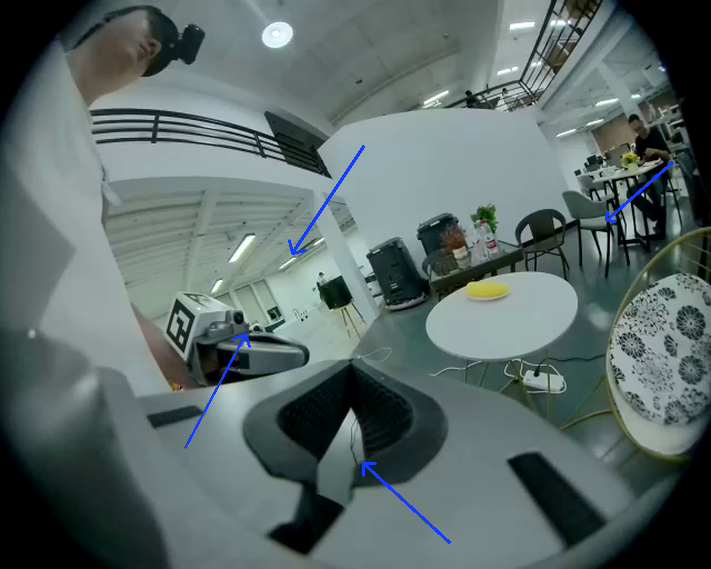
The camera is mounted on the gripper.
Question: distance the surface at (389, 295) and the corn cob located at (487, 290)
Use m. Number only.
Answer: 2.21

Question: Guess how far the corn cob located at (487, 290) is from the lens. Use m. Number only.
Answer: 0.51

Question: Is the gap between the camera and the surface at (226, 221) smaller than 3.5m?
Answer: Yes.

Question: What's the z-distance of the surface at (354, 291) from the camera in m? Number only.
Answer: 2.84

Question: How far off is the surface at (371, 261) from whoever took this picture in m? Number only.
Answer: 2.74

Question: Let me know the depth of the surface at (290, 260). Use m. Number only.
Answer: 5.82

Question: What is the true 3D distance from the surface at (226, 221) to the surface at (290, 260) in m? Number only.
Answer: 3.46

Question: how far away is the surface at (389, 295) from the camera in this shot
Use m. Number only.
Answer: 2.71

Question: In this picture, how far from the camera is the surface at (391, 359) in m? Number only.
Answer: 1.56

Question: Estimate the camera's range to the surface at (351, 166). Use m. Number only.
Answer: 3.02

